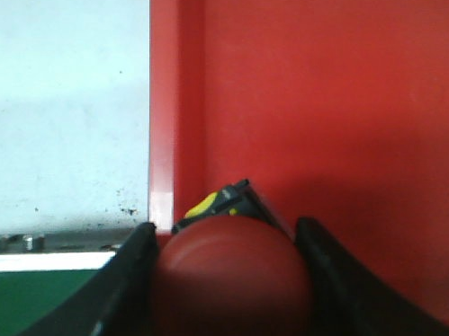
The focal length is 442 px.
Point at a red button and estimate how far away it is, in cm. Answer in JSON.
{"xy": [232, 293], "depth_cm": 8.7}
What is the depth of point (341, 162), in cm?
22.5
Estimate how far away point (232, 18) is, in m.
0.24
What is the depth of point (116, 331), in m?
0.07
